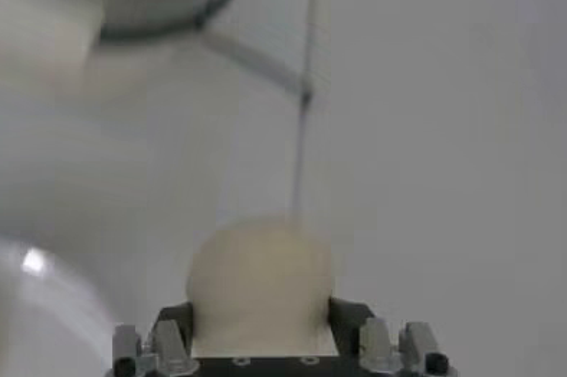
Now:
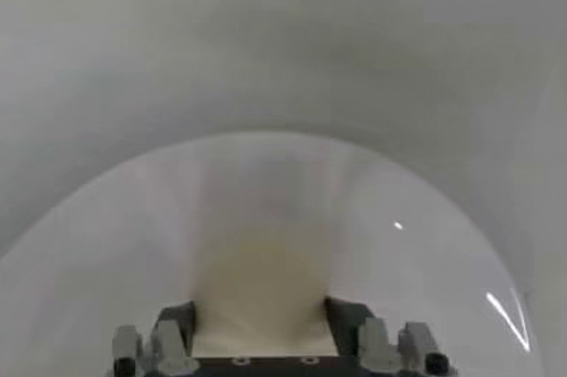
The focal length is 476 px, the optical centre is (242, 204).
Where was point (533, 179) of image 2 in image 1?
[154, 274]
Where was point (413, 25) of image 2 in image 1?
[81, 175]
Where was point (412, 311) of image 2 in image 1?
[59, 355]
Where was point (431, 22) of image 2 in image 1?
[93, 175]
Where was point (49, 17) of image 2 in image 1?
out of view
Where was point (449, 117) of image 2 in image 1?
[100, 232]
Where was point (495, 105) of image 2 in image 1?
[132, 228]
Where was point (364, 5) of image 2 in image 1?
[49, 161]
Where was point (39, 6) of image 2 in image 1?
out of view
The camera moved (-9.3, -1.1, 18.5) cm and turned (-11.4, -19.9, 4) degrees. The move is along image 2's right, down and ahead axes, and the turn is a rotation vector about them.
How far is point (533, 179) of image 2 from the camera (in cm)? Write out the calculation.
In image 1: (154, 274)
Lens distortion: small
Corrected for the turn = (154, 274) rotated by (11.4, 19.9, -4) degrees = (323, 178)
Shift in x = 323 - 533 = -210 px
Pixels from centre = 323 - 242 = 81 px
Depth = (focal length × move right - pixels from centre × move ahead) / shift = (476 × (-9.3) - 81 × 18.5) / (-210) = (-4426.8 - 1498.5) / (-210) = -5925.3 / (-210) = 28.2 cm
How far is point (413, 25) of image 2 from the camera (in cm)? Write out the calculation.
In image 1: (81, 175)
Lens distortion: small
Corrected for the turn = (81, 175) rotated by (11.4, 19.9, -4) degrees = (245, 86)
Shift in x = 245 - 413 = -168 px
Pixels from centre = 245 - 242 = 3 px
Depth = (focal length × move right - pixels from centre × move ahead) / shift = (476 × (-9.3) - 3 × 18.5) / (-168) = (-4426.8 - 55.5) / (-168) = -4482.3 / (-168) = 26.7 cm
